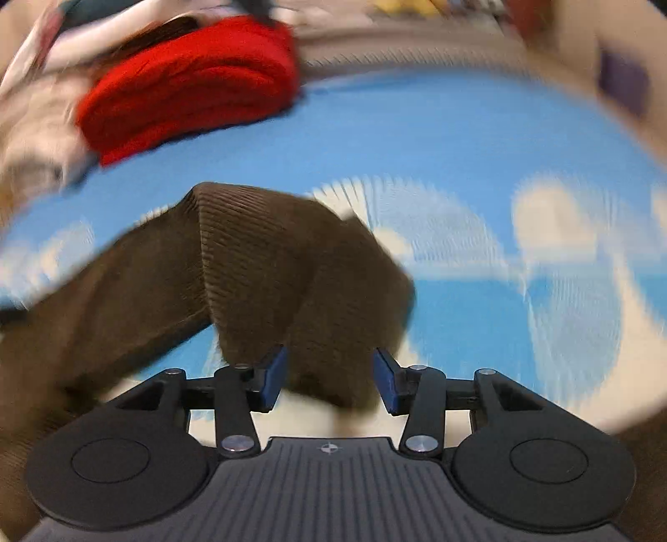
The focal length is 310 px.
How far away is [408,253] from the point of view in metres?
0.289

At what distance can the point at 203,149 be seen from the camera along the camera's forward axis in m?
0.526

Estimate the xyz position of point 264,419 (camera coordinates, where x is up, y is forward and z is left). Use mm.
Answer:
(-98, 205, 48)

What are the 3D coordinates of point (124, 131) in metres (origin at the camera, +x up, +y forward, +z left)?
(0.379, 0.594, 0.524)

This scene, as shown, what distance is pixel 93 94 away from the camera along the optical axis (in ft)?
1.563

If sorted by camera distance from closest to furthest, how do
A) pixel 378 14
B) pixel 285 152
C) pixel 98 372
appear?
1. pixel 98 372
2. pixel 285 152
3. pixel 378 14

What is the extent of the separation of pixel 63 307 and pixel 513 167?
633 mm

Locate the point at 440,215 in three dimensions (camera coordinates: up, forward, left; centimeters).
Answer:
(7.1, 31.8, -11.7)

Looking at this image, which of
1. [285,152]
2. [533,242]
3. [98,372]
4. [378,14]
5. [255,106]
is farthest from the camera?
[378,14]

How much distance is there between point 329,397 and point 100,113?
817 millimetres

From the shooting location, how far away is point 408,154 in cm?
40.6

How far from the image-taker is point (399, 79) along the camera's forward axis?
65.4 centimetres

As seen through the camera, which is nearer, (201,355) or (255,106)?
(201,355)

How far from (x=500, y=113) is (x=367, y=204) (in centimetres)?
41.2

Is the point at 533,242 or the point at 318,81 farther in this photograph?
the point at 318,81

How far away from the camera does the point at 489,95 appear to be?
560mm

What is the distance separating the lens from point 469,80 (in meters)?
0.634

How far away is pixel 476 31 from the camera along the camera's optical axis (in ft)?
2.436

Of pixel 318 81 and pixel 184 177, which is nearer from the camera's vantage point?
pixel 184 177

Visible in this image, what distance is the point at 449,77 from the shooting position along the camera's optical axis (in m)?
0.657

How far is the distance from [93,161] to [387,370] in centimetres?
96.4

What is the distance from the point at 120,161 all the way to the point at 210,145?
29.1cm

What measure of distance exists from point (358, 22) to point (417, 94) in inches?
21.24
